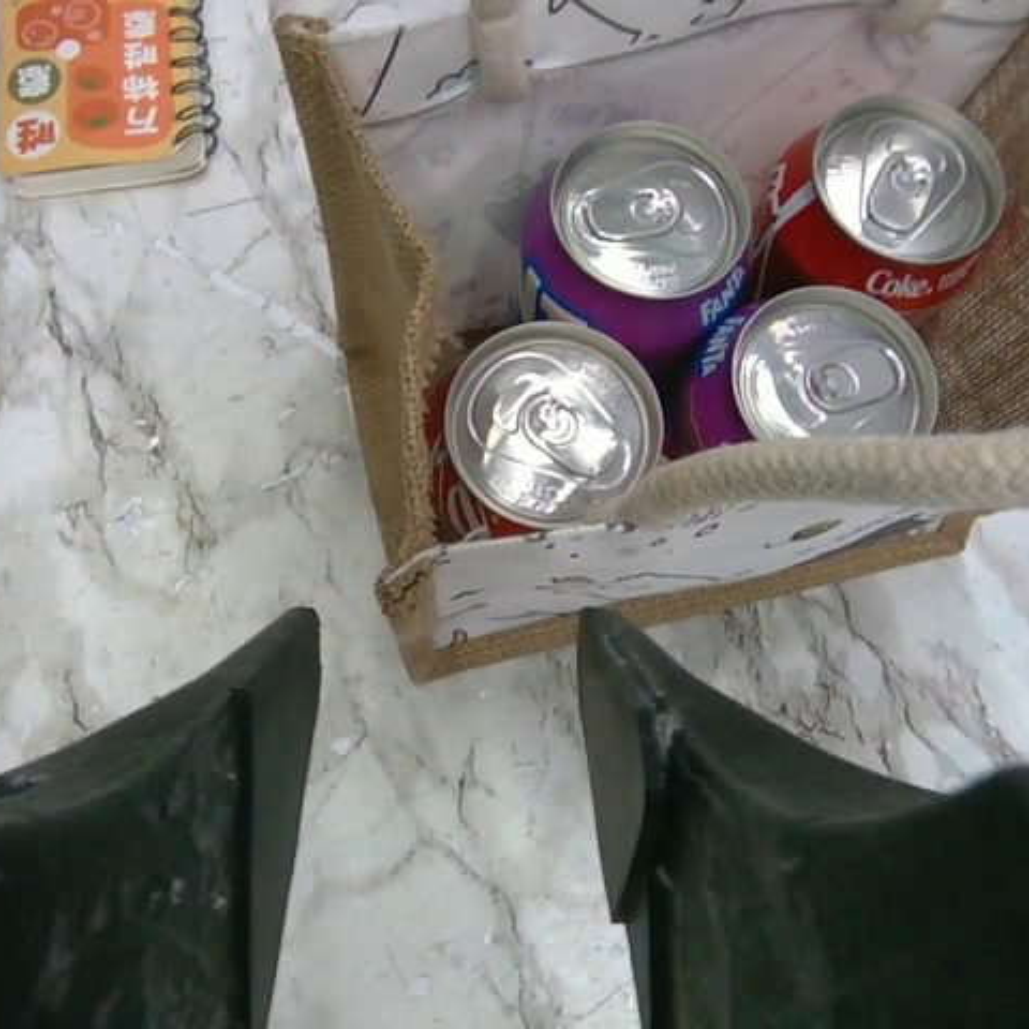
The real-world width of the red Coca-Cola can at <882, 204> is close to 6 centimeters.
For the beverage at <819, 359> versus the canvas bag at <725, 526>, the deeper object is the beverage.
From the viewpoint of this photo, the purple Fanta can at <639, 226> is 22 centimeters away.
